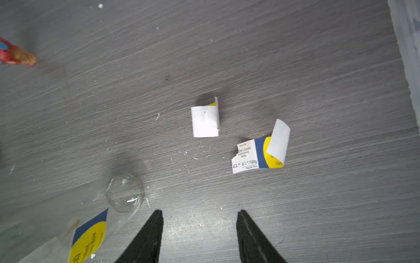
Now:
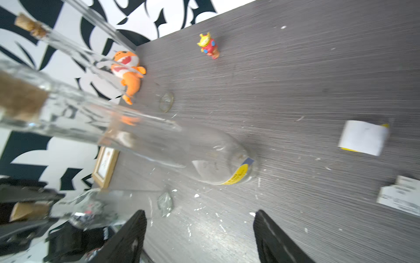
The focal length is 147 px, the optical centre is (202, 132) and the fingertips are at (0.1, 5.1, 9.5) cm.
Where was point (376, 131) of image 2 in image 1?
[210, 112]
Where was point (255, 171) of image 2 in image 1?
[139, 193]
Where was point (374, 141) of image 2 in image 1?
[212, 122]
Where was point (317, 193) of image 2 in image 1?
[196, 186]
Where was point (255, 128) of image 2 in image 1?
[121, 145]
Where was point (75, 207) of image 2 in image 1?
out of view
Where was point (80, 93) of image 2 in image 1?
out of view
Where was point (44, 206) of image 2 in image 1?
out of view
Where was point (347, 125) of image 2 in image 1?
[192, 113]
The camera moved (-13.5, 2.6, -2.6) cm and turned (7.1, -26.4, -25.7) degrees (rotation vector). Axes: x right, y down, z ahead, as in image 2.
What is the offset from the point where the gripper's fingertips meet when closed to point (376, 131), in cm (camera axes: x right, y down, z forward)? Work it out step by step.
Match in image 1: (210, 112)
Lens distortion: small
With the camera's turn undone = (210, 112) rotated by (-7.1, 26.4, 25.7) degrees = (288, 151)
Shift in x = 288 - 376 = -88 px
Pixels from centre = 288 - 202 = 86 px
Depth = (focal length * move right - pixels from centre * move ahead) / shift = (147 * (-13.5) - 86 * (-2.6)) / (-88) = (-1984.5 - (-223.6)) / (-88) = -1760.9 / (-88) = 20.0 cm
Right of the camera = (x - centre x) * depth / focal length = (376 - 202) * 20.0 / 147 = 23.7 cm
Down from the camera = (y - centre y) * depth / focal length = (131 - 132) * 20.0 / 147 = -0.1 cm
From the fingertips = (right, down, depth) - fingertips = (23.7, -0.1, 20.0) - (0.1, 5.1, 9.5) = (23.6, -5.2, 10.5) cm
Between the fingers? no
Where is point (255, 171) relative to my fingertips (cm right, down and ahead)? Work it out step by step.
Match in image 1: (139, 193)
Lens distortion: small
With the camera's turn undone = (139, 193) rotated by (-7.1, 26.4, 25.7) degrees = (185, 189)
Shift in x = 185 - 255 = -70 px
Pixels from centre = 185 - 202 = -17 px
Depth = (focal length * move right - pixels from centre * move ahead) / shift = (147 * (-13.5) - (-17) * (-2.6)) / (-70) = (-1984.5 - 44.2) / (-70) = -2028.7 / (-70) = 29.0 cm
Right of the camera ~ 10.4 cm
Down from the camera ~ 7.1 cm
From the fingertips = (right, down, depth) - fingertips = (10.4, 7.1, 29.0) - (0.1, 5.1, 9.5) = (10.3, 2.0, 19.5) cm
Between the fingers? no
